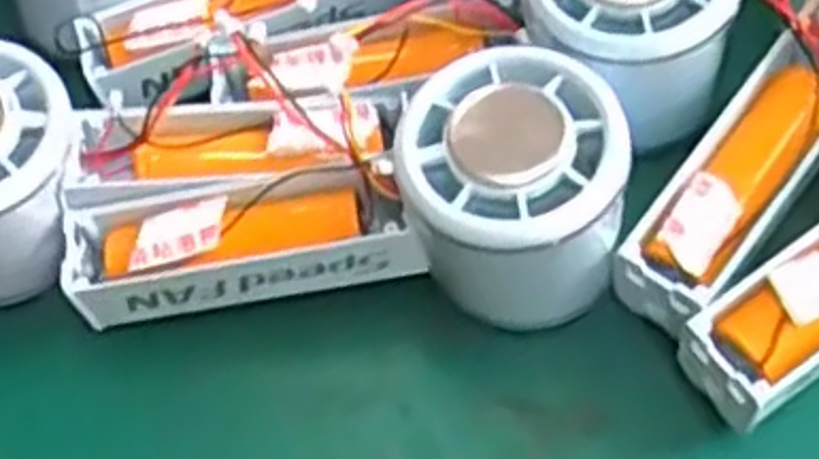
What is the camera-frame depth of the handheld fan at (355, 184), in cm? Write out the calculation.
Edge pixels: (63, 195), (626, 195)
True span across the view ~ 15.3 cm
Span in the image = 626 - 63 = 563 px
Focal length ~ 1210 px
Distance from the camera = focal length * true span / span in the image = 1210 * 15.3 / 563 = 32.9 cm
